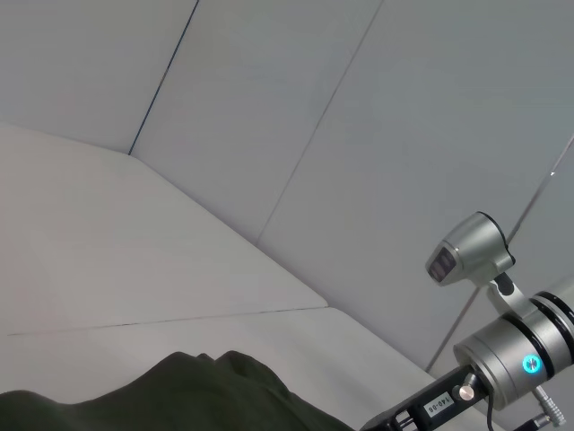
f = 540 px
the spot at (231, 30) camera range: 105 cm
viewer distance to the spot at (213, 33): 108 cm
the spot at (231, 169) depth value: 105 cm
